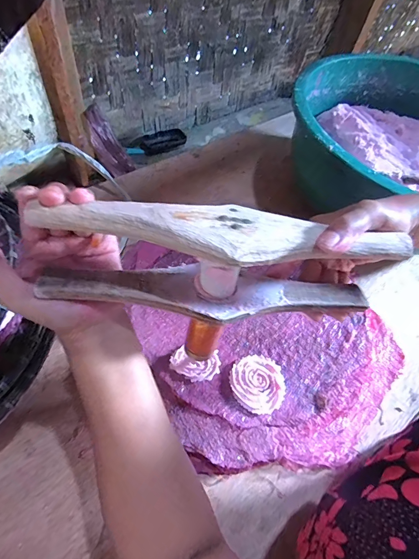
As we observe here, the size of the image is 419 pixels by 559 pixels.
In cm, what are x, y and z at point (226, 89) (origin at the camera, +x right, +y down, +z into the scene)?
(4.8, -52.6, 92.0)

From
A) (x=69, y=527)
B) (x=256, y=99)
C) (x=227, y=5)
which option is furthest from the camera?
(x=256, y=99)

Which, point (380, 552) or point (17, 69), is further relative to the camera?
point (17, 69)

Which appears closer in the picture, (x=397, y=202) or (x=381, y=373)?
(x=397, y=202)

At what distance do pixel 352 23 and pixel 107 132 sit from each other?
0.82 m

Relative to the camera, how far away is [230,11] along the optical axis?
759 mm

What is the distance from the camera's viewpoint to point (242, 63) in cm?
89.0

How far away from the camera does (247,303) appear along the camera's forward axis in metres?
0.30

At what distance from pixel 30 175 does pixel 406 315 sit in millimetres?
767

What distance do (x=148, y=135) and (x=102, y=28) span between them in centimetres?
25.8

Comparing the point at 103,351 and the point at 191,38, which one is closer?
the point at 103,351

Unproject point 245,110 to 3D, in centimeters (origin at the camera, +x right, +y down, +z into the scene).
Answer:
(11.0, -51.0, 100.6)

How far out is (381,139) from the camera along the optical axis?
2.194 ft

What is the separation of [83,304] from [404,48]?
1.64 m

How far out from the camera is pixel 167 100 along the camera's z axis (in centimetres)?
83.3

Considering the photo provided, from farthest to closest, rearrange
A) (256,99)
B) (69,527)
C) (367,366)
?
(256,99), (367,366), (69,527)

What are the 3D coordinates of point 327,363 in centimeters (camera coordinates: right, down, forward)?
(16.7, 11.8, 48.3)

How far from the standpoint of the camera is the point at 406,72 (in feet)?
2.27

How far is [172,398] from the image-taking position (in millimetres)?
434

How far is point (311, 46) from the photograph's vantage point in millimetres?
989

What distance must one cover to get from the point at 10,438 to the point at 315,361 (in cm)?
39.8

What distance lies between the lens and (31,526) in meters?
0.37

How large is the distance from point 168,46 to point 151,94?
0.11 metres
